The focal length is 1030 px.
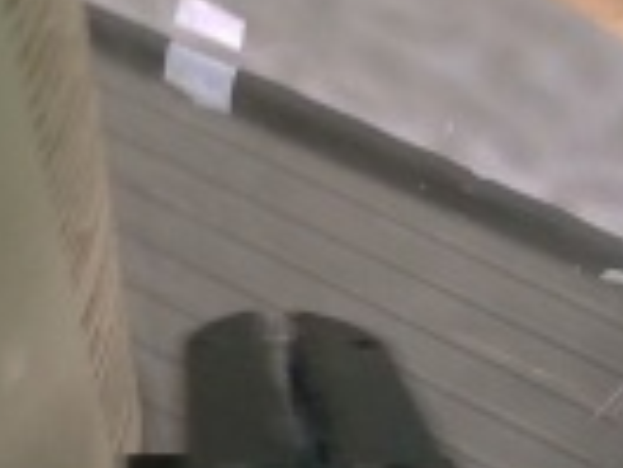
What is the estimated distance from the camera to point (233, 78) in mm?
235

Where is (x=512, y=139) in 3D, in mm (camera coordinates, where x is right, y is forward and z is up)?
(39, 216, 18)

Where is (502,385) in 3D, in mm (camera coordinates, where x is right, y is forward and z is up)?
(37, 205, -30)

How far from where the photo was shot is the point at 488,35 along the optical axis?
0.199 m

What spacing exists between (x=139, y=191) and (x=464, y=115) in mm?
69

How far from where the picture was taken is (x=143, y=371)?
7.82 inches

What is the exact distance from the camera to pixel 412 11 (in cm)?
20.2

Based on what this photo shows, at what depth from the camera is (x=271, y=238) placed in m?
0.216

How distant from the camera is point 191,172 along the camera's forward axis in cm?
22.2

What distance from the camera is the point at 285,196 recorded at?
22.1cm

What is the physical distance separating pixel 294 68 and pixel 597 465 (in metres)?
0.103

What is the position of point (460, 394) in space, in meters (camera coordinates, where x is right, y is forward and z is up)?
(0.028, 0.203, -0.032)

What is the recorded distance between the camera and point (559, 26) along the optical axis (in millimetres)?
190

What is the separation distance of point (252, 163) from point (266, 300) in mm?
33

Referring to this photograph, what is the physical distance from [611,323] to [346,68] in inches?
2.96

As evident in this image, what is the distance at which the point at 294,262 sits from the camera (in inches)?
8.43
